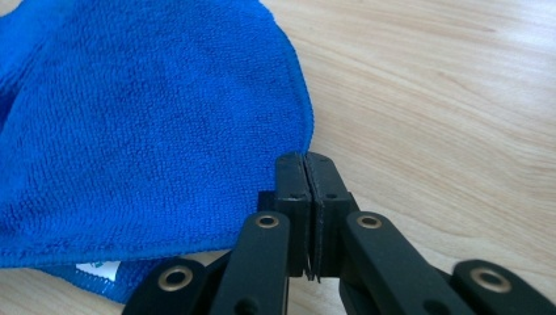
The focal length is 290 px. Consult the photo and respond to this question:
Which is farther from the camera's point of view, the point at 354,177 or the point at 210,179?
the point at 354,177

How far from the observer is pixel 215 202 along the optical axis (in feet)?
0.362

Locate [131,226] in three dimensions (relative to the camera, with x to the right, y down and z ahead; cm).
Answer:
(-5.3, 2.5, 10.2)

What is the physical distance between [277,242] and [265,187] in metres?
0.053

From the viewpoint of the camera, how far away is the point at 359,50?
188 mm

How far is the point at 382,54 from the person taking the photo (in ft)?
0.607

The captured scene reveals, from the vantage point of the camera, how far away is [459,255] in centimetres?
11.9

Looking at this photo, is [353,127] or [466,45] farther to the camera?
[466,45]

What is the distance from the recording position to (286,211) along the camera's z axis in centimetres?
7.7

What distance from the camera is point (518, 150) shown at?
5.65 inches

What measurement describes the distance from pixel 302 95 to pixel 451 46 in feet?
0.384

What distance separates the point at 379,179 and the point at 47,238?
136 millimetres

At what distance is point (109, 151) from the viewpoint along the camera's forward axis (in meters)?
0.123

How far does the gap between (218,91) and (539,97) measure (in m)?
0.180

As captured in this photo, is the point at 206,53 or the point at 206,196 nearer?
the point at 206,196

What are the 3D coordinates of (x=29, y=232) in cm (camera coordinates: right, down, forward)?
(-8.5, 2.6, 9.7)

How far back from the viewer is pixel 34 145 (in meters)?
0.117

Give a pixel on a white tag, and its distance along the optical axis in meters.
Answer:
(99,268), 0.094 meters
